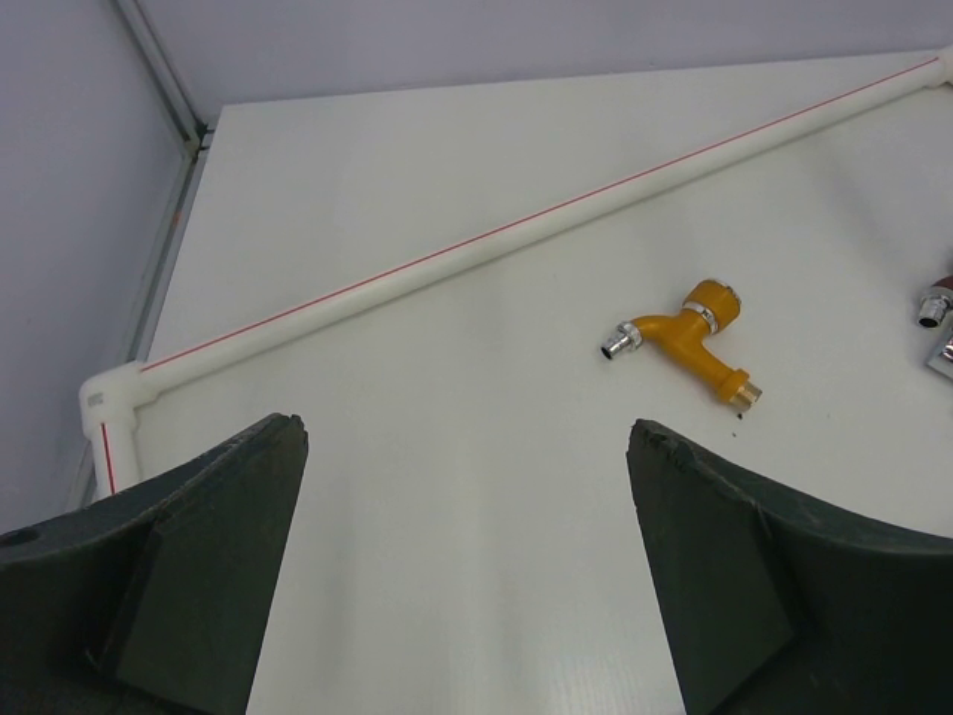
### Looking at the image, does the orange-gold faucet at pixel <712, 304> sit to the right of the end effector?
Yes

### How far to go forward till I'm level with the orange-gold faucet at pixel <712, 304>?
9.0 in along the approach axis.

